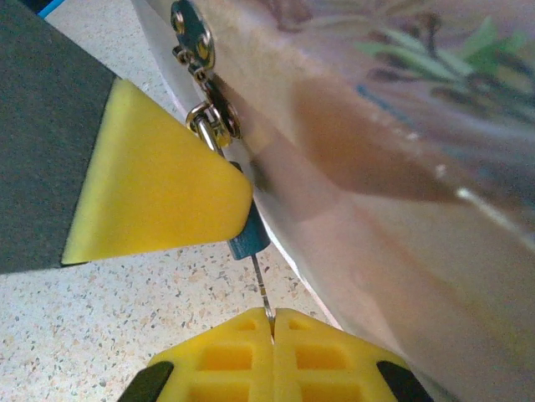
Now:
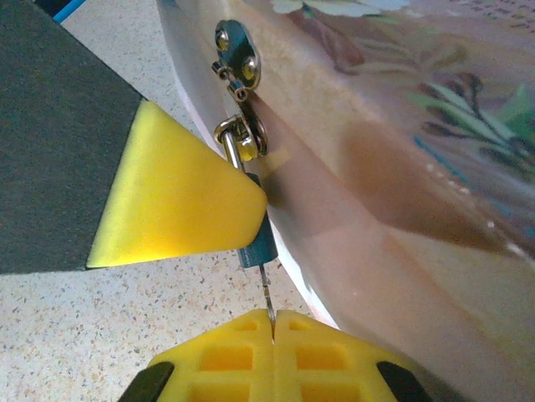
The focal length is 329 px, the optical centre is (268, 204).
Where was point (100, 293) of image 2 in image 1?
[61, 318]
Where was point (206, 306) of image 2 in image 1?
[183, 324]
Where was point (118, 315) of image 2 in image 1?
[80, 340]
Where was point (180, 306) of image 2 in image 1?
[153, 326]
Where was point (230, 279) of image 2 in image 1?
[210, 289]
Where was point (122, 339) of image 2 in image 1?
[85, 371]
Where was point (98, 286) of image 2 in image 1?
[58, 310]
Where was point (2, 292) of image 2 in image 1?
out of view
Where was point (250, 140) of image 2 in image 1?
moved
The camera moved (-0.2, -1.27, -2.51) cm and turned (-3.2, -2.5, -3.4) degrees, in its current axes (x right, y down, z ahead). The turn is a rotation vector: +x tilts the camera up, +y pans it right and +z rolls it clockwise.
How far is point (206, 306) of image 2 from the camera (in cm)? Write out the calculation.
Same point in image 1: (183, 324)
Lens distortion: small
Corrected for the turn = (183, 324) rotated by (3.2, 2.5, 3.4) degrees = (193, 298)
Parallax in x = 193 - 206 = -13 px
Pixels from centre = 193 - 268 = -75 px
Depth = (focal length * move right - pixels from centre * move ahead) / parallax = (329 * (-0.2) - (-75) * (-2.51)) / (-13) = (-65.8 - 188.25) / (-13) = -254.05 / (-13) = 19.5 cm
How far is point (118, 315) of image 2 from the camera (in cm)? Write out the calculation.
Same point in image 1: (80, 340)
Lens distortion: small
Corrected for the turn = (80, 340) rotated by (3.2, 2.5, 3.4) degrees = (95, 306)
Parallax in x = 95 - 118 = -23 px
Pixels from centre = 95 - 268 = -173 px
Depth = (focal length * move right - pixels from centre * move ahead) / parallax = (329 * (-0.2) - (-173) * (-2.51)) / (-23) = (-65.8 - 434.23) / (-23) = -500.03 / (-23) = 21.7 cm
